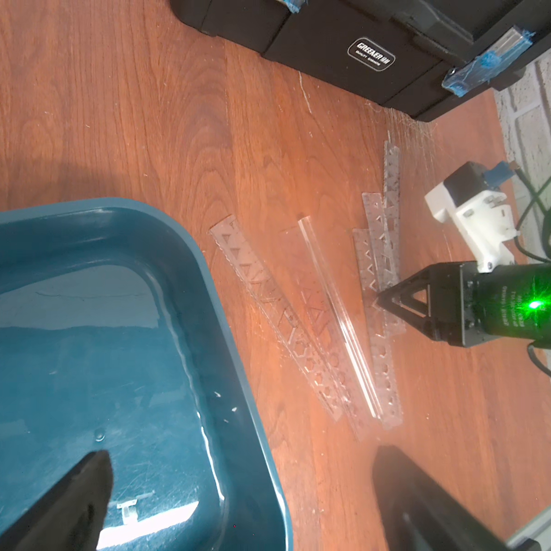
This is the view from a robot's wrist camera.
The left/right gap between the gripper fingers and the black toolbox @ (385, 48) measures 6 inches to the right.
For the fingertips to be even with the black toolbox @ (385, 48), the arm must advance 12 inches.
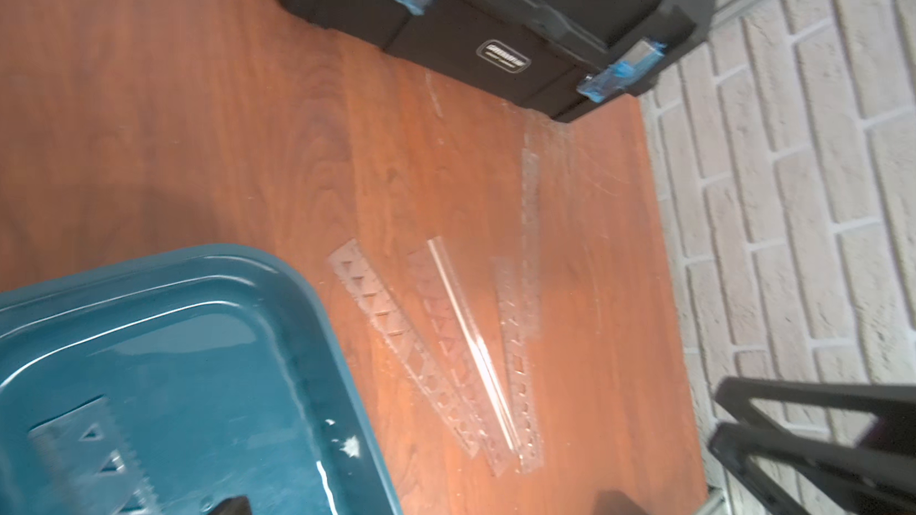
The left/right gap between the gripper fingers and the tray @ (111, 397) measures 7 inches to the left.
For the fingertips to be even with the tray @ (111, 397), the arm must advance 4 inches.
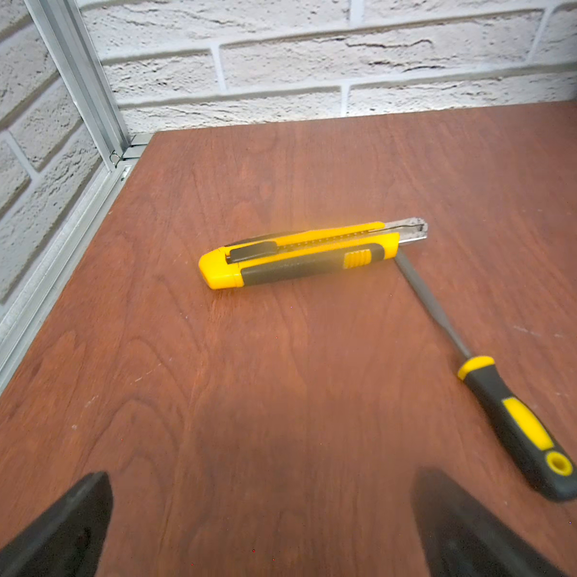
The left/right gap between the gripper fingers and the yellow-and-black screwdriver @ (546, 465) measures 4 inches to the right.
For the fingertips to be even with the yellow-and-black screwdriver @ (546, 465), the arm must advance 1 inch.
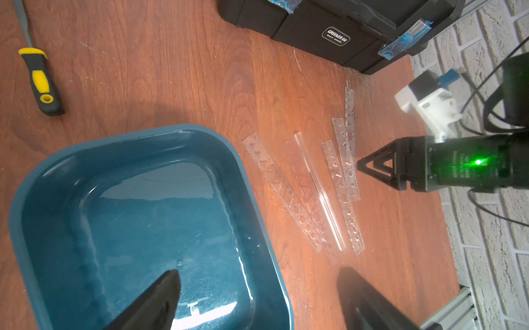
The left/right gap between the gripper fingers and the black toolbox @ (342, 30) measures 5 inches to the right.
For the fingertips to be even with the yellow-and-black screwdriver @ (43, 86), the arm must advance 5 inches.
